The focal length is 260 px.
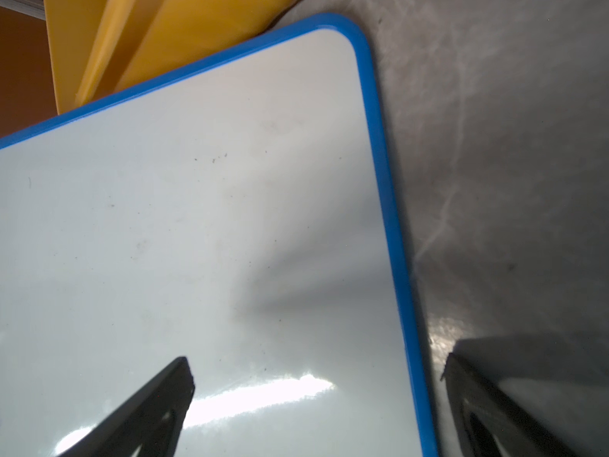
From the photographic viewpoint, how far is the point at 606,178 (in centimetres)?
6.1

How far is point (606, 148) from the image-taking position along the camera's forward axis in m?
0.06

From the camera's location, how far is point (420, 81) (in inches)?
3.53

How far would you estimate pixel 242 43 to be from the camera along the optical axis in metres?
0.12

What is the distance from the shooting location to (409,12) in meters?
0.09

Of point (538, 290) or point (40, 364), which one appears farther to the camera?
point (40, 364)

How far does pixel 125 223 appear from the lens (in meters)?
0.15

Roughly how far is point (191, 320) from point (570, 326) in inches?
6.00

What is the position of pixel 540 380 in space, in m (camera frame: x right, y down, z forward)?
(0.072, 0.043, 0.075)

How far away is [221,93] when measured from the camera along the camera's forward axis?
5.00 inches

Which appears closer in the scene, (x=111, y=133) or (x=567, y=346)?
(x=567, y=346)

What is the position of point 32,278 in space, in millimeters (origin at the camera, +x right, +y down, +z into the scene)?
(-169, 29, 174)

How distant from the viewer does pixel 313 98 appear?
11.1cm

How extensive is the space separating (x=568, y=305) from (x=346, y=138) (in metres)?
0.09

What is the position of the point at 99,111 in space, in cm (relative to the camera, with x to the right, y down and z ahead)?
(-11.5, -6.2, 15.3)

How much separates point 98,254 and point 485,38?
0.20m

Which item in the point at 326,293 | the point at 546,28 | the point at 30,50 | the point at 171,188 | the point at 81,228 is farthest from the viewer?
the point at 30,50

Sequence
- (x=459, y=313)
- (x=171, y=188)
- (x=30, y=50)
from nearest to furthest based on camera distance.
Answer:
1. (x=459, y=313)
2. (x=171, y=188)
3. (x=30, y=50)

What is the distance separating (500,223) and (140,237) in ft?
0.55

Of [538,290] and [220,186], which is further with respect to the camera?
[220,186]

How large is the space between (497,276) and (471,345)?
0.083 ft

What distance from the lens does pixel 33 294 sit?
0.569 feet
